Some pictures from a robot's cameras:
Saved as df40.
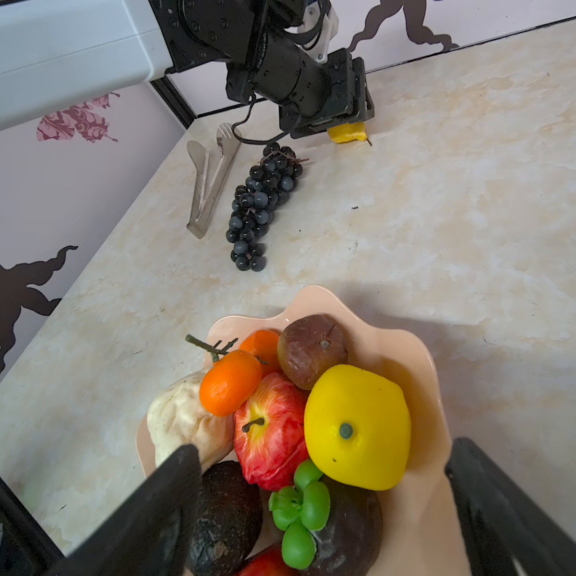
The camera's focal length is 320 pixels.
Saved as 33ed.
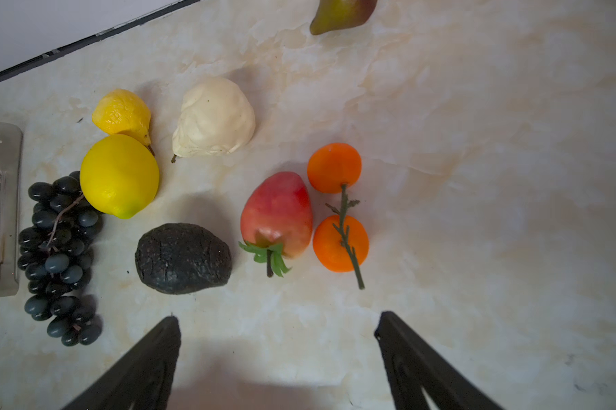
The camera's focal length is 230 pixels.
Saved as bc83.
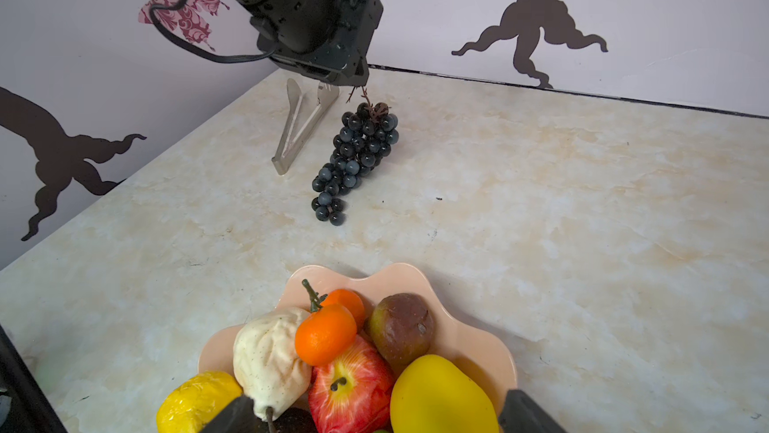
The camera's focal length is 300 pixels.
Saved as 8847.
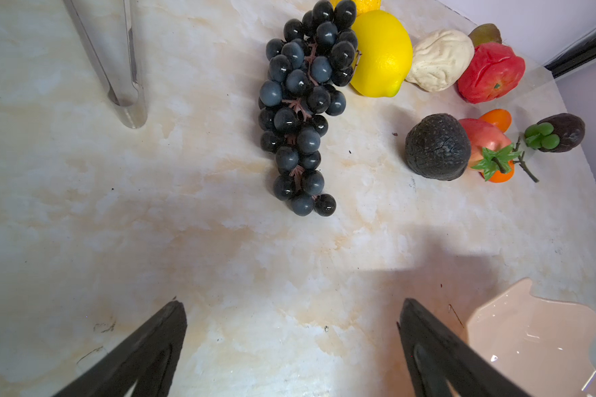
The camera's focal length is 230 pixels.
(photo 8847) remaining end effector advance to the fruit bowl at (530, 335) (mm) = 68
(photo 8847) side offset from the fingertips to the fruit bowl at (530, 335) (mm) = right: 229
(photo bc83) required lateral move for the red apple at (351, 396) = left
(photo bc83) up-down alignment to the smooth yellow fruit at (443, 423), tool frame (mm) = down: 69
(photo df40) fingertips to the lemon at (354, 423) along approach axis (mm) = 52
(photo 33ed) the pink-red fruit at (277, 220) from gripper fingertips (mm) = 82
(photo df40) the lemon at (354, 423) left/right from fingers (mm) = right: 18
